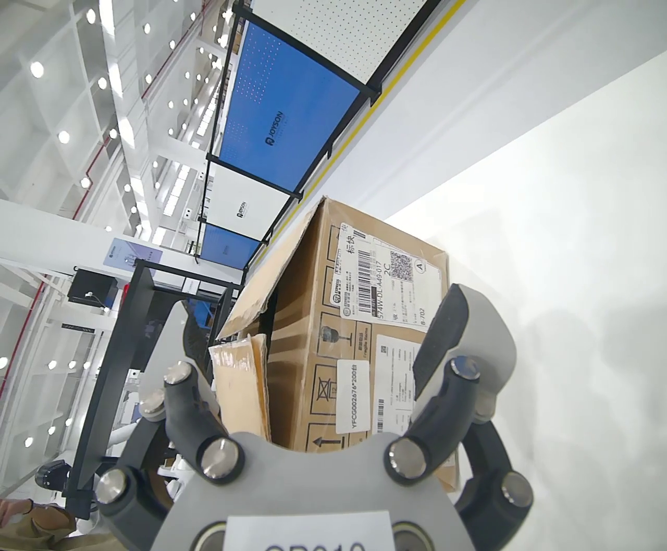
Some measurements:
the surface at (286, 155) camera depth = 2.662 m.
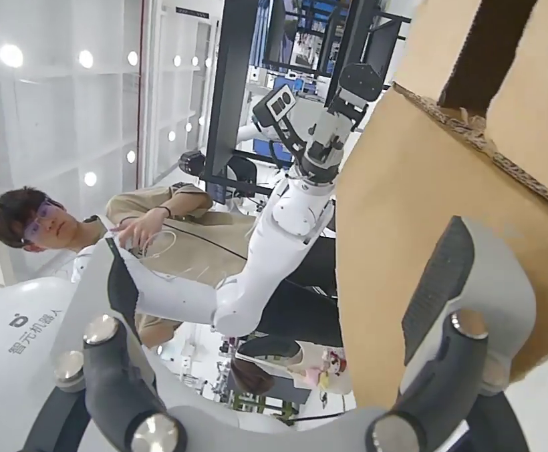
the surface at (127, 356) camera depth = 0.078 m.
